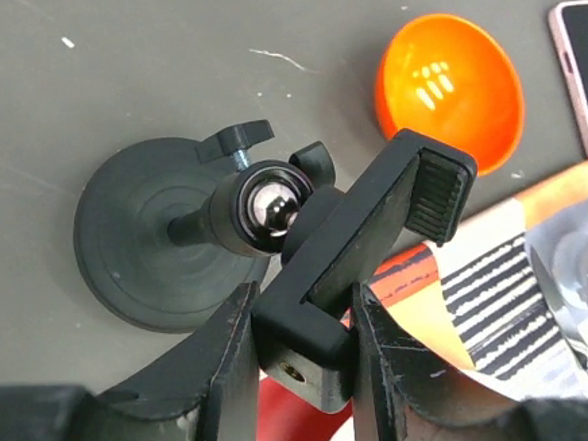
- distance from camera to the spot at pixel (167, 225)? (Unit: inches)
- approximately 12.1 inches
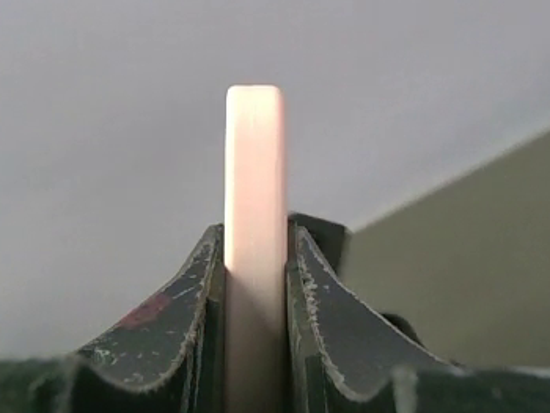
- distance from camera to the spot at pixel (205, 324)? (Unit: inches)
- approximately 3.6 inches
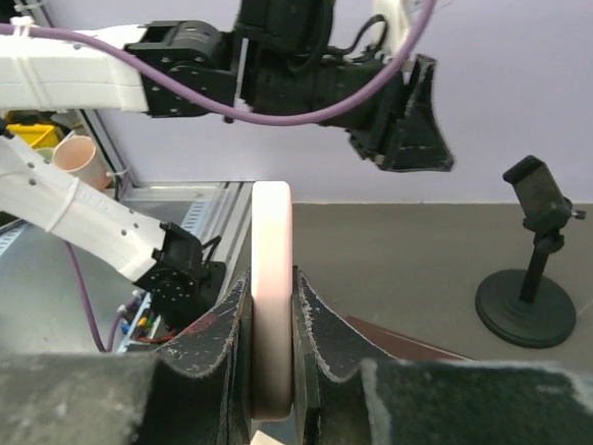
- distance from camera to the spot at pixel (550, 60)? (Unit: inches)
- approximately 21.6 inches
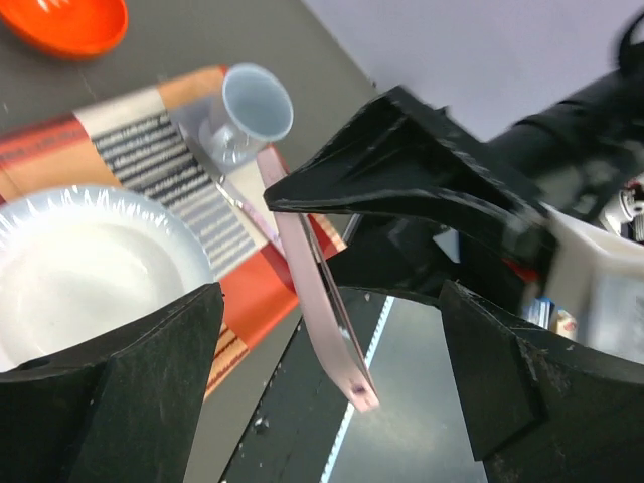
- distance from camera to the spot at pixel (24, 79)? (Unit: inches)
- approximately 14.7 inches
